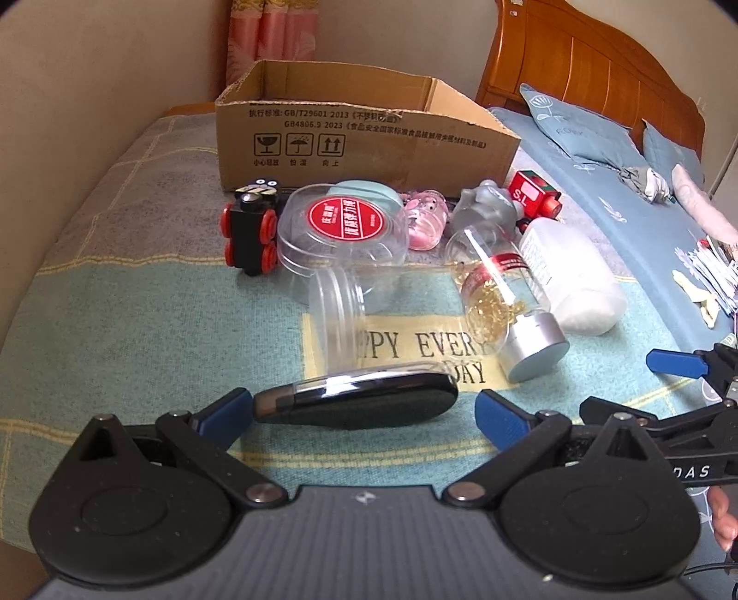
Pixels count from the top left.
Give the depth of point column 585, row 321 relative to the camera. 20.6 centimetres.
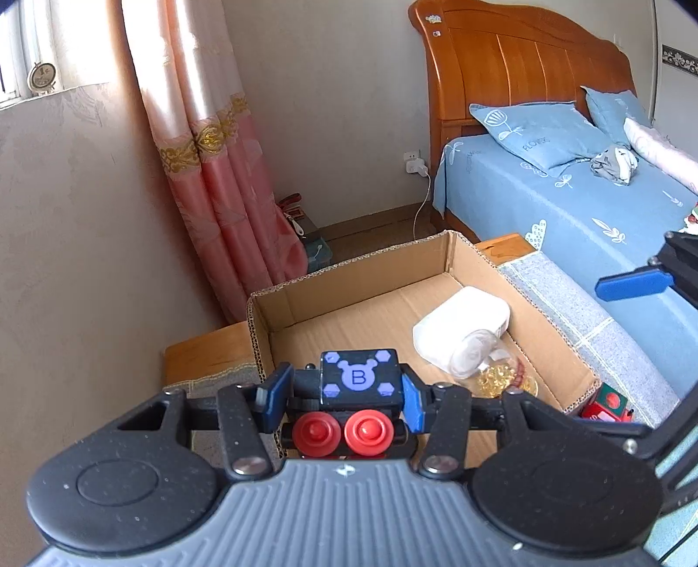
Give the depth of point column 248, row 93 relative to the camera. 98.5 centimetres.
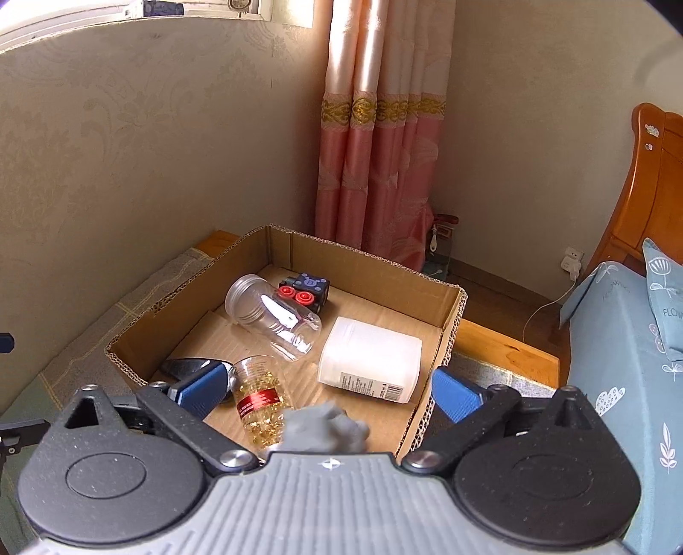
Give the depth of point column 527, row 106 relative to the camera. 83.5 centimetres.
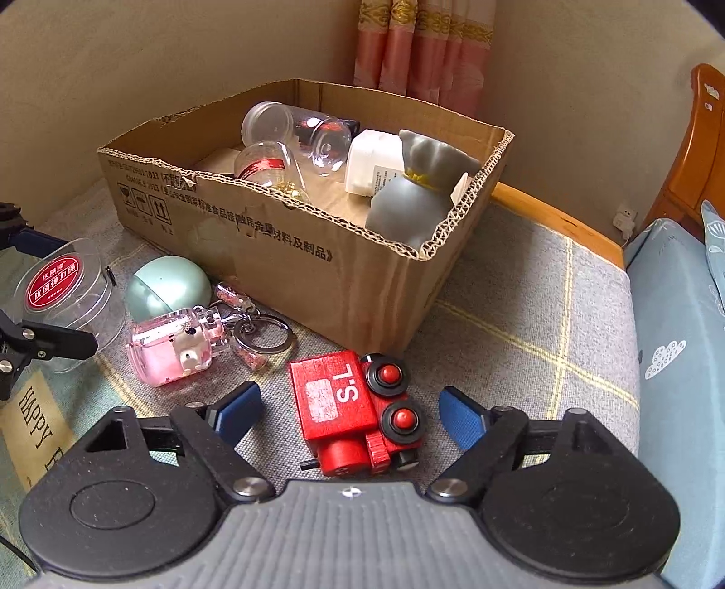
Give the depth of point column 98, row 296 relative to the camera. 15.3 centimetres.
